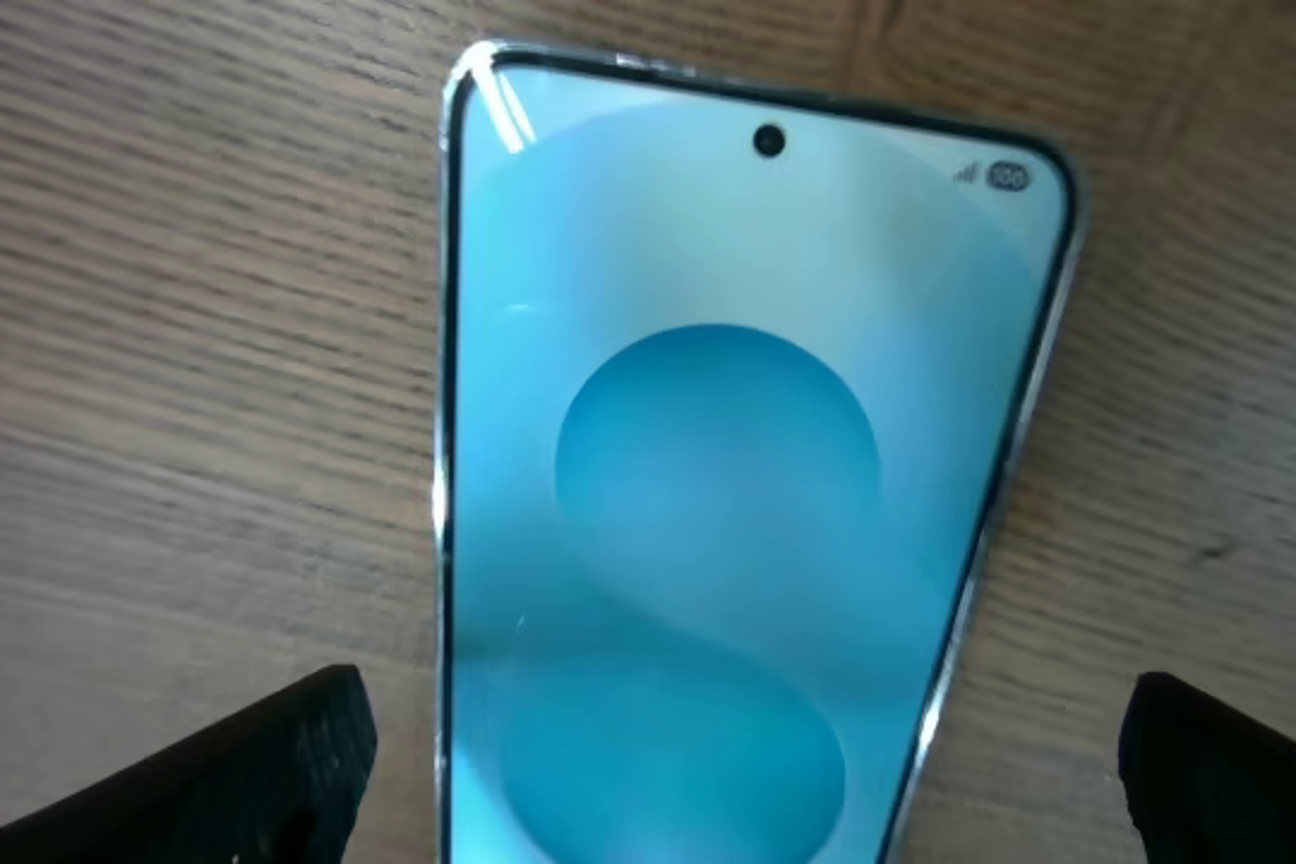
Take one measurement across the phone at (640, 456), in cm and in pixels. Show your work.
True size ≈ 7.3 cm
Edge pixels: (438, 452), (1011, 464)
Apparent size = √((1011 - 438)² + (464 - 452)²) = 573 px
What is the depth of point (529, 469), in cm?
9.8
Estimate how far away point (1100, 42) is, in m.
0.088
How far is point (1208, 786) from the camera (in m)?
0.079
